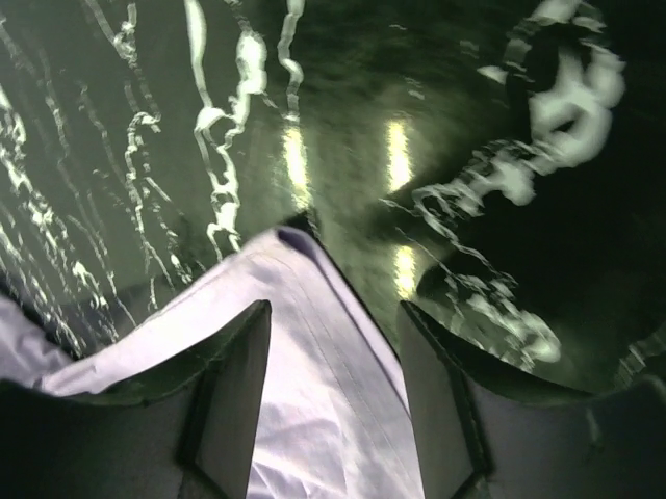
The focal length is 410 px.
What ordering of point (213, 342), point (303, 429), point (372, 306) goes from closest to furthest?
point (213, 342), point (372, 306), point (303, 429)

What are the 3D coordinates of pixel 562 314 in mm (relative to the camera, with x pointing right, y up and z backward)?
(71, -19, -128)

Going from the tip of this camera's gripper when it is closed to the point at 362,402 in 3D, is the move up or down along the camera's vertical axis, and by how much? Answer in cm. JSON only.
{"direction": "down", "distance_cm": 4.8}

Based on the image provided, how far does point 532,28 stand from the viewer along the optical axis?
3.89 inches

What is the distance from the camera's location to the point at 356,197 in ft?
0.490

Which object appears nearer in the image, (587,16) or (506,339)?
(587,16)

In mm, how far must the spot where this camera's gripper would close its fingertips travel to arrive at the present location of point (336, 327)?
35

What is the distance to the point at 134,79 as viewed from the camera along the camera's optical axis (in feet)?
0.604

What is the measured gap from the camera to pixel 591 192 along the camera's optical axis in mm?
108

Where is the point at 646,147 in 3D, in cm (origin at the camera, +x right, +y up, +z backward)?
(7.5, 2.6, -9.8)

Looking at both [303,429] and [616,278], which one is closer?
[616,278]

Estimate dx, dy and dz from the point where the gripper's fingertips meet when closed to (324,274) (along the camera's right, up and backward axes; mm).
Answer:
(-4, 10, -25)

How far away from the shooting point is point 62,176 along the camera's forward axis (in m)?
0.262

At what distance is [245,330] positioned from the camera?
0.368 ft

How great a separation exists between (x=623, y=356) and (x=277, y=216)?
0.438 feet

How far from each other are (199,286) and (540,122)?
0.611ft

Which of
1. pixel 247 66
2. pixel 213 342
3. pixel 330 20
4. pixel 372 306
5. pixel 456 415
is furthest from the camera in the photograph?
pixel 372 306

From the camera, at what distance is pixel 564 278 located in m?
0.122

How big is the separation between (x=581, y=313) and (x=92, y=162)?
10.06 inches

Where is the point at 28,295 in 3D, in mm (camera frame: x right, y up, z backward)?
(-324, -44, -423)

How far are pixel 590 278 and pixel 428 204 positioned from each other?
0.053m

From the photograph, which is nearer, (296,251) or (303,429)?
(296,251)

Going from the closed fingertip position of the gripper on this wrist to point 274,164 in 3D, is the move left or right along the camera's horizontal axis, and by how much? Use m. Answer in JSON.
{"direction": "left", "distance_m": 0.023}

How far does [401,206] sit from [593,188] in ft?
0.187

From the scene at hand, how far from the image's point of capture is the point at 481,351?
3.75 inches

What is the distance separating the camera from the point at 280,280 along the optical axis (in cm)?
18.2

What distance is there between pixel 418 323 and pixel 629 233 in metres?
0.061
